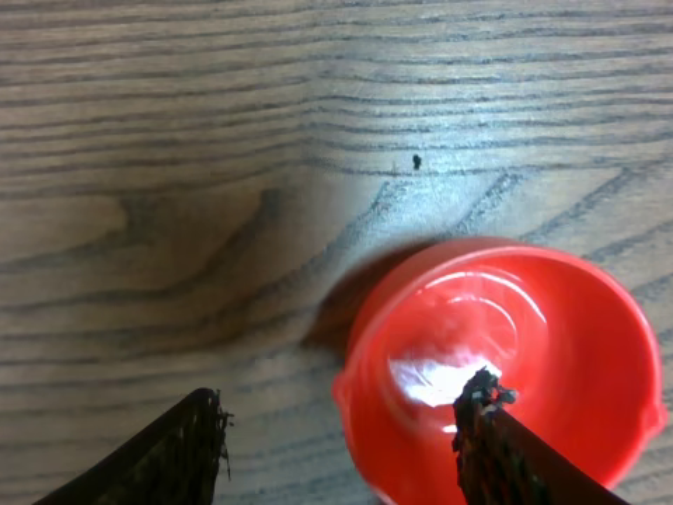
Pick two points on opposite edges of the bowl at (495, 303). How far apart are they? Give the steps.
Physical span ≈ 6.3 cm
Opposite edges: (334, 385), (656, 349)
Apparent span = √((656 - 334)² + (385 - 349)²) = 324 px
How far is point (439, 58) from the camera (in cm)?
11.5
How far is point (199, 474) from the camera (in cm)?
8.4
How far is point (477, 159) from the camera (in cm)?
11.7
